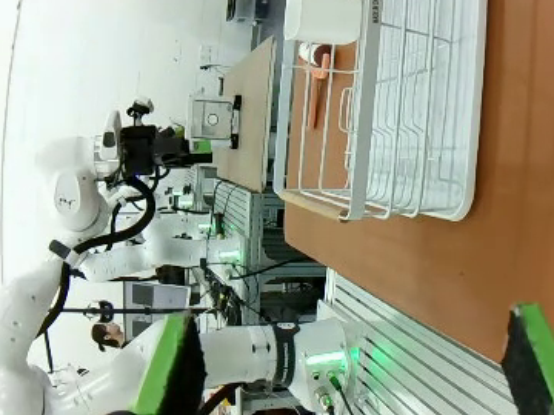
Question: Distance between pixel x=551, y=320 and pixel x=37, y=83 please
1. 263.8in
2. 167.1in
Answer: 2. 167.1in

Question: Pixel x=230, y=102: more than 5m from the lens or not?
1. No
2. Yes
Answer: 1. No

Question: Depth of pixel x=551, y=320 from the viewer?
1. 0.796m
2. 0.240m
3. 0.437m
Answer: 3. 0.437m

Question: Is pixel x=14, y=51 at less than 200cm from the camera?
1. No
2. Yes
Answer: 1. No

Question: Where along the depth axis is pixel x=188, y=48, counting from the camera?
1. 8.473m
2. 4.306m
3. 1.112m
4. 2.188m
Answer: 2. 4.306m

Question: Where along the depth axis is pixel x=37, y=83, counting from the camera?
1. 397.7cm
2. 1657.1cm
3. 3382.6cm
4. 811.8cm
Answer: 1. 397.7cm

